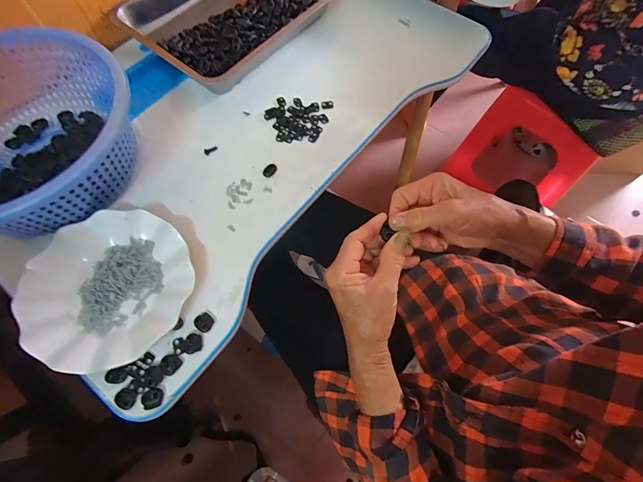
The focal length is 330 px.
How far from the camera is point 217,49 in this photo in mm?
507

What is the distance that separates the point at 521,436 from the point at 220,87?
57.1cm

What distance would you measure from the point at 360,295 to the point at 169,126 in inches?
15.72

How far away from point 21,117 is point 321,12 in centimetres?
48.8

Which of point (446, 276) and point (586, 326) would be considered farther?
point (446, 276)

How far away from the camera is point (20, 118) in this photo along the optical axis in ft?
1.582

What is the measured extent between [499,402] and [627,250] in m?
0.204

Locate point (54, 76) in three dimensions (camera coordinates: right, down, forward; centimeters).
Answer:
(-37.4, -23.1, 46.4)

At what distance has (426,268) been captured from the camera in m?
0.481

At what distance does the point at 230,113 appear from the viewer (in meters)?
0.503

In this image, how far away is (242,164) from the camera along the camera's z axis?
0.465 meters

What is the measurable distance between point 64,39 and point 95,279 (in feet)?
0.999

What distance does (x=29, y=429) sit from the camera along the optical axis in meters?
0.445

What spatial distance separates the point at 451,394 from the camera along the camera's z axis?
0.320 m

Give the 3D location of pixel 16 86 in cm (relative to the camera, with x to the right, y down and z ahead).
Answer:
(-42.6, -21.6, 46.3)

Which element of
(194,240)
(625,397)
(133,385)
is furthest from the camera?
(194,240)

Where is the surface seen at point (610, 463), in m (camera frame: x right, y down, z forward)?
(0.186, 0.144, 0.214)

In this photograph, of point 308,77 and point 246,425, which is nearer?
point 308,77

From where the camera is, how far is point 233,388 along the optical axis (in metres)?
0.979

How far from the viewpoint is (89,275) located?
0.405 metres

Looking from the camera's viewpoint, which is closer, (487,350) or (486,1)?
(487,350)

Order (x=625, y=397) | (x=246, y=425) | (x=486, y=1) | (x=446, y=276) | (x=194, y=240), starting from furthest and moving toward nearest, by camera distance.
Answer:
(x=246, y=425)
(x=486, y=1)
(x=446, y=276)
(x=194, y=240)
(x=625, y=397)

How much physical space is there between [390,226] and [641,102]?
69.2 centimetres
